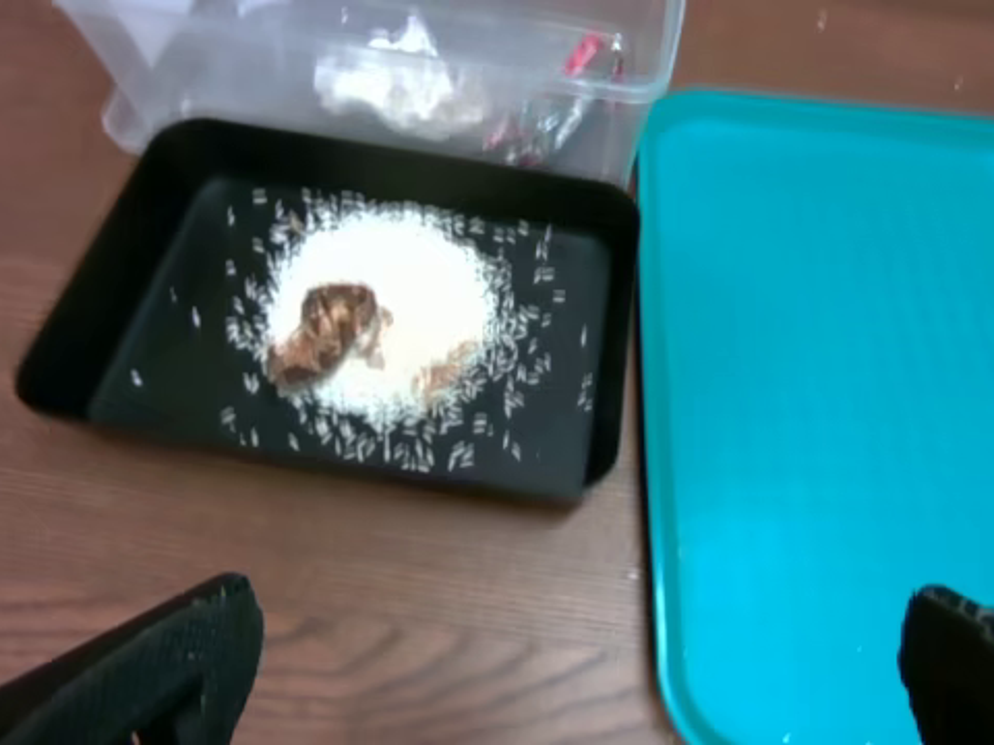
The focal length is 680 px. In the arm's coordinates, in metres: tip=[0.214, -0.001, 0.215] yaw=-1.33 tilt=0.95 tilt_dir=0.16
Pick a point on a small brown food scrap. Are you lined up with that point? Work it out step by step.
Small brown food scrap: at (340, 311)
Where the gripper would land if it went straight down: (518, 693)
Gap right in the picture ≈ -0.099 m
Gap up in the picture ≈ 0.171 m
Picture right, in the arm's axes = (cos(yaw), sin(yaw)) = (cos(-1.33), sin(-1.33)) = (0.238, -0.971)
Picture up, in the arm's axes = (-sin(yaw), cos(yaw)) = (0.971, 0.238)
Move = gap right × picture right + gap up × picture up = -0.099 × (0.238, -0.971) + 0.171 × (0.971, 0.238) = (0.142, 0.137) m
Target = tip + move = (0.214, -0.001) + (0.142, 0.137) = (0.356, 0.136) m
Distance to move = √(0.142² + 0.137²) = 0.197 m
Lined up (within 0.02 m)? 0.197 ≥ 0.02, so no
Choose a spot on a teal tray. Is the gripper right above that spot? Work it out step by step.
Teal tray: at (910, 427)
Where the gripper would land if it went straight down: (518, 693)
Gap right in the picture ≈ 0.210 m
Gap up in the picture ≈ 0.137 m
Picture right, in the arm's axes = (cos(yaw), sin(yaw)) = (cos(-1.33), sin(-1.33)) = (0.238, -0.971)
Picture up, in the arm's axes = (-sin(yaw), cos(yaw)) = (0.971, 0.238)
Move = gap right × picture right + gap up × picture up = 0.210 × (0.238, -0.971) + 0.137 × (0.971, 0.238) = (0.183, -0.171) m
Target = tip + move = (0.214, -0.001) + (0.183, -0.171) = (0.397, -0.172) m
Distance to move = √(0.183² + (-0.171)²) = 0.250 m
Lined up (within 0.02 m)? 0.250 ≥ 0.02, so no
